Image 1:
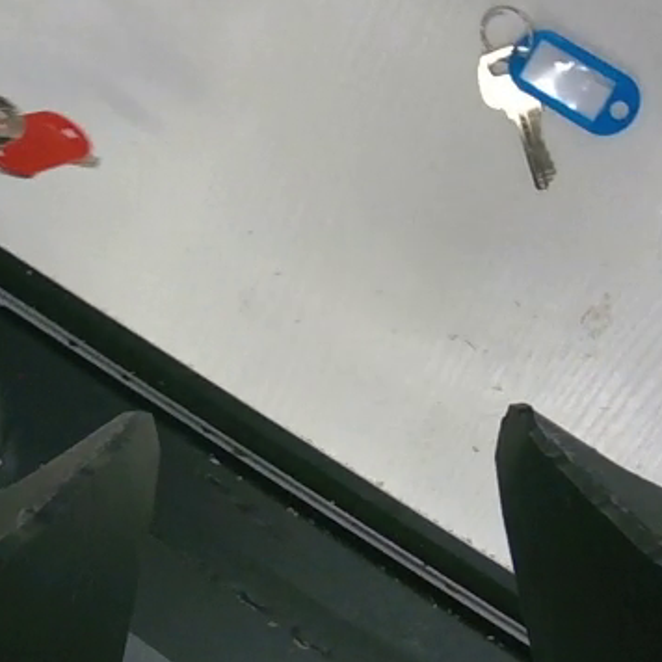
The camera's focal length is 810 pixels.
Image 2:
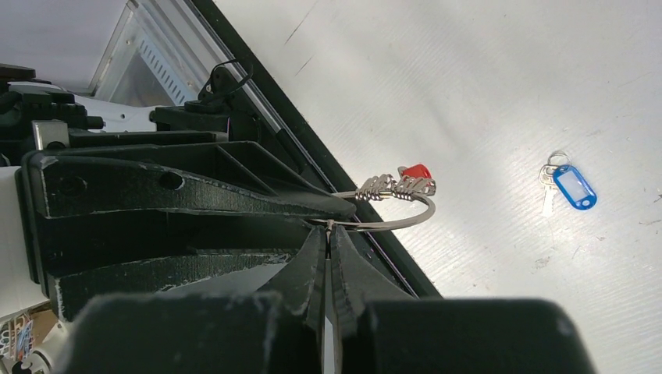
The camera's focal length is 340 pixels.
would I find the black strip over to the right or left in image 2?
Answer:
left
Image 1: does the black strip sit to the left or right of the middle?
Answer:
left
